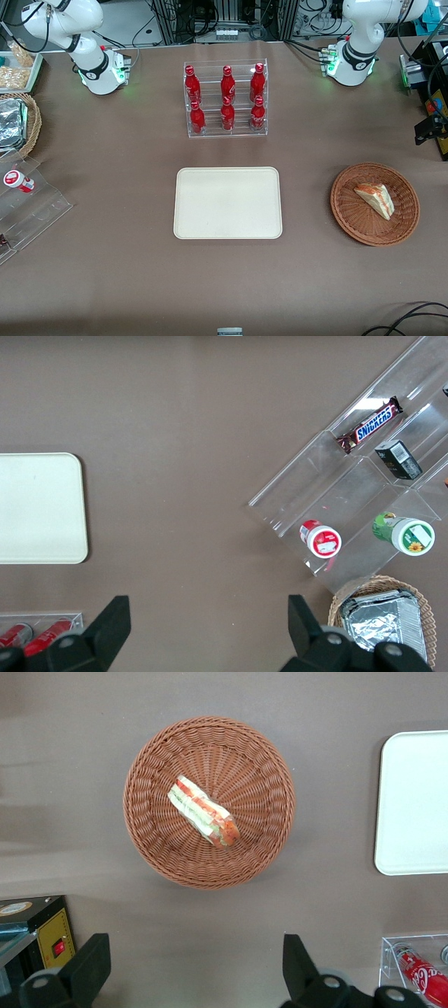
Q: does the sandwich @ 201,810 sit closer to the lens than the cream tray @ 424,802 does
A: yes
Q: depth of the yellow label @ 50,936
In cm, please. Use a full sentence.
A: Looking through the camera, the yellow label @ 50,936 is about 52.4 cm away.
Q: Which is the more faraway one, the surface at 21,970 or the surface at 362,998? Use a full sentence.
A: Checking the surface at 21,970 against the surface at 362,998, the farther from the camera turns out to be the surface at 21,970.
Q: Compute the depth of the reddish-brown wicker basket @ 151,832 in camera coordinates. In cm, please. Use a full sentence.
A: From where the picture was taken, the reddish-brown wicker basket @ 151,832 is about 54.2 cm away.
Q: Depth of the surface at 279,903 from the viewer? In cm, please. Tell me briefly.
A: The surface at 279,903 is at a depth of 59.6 cm.
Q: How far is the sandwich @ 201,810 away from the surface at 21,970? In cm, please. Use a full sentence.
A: As the crow flies, the sandwich @ 201,810 to the surface at 21,970 is 39.5 cm.
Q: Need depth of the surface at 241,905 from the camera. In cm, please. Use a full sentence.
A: By my estimate, the surface at 241,905 is 59.7 cm from the camera.
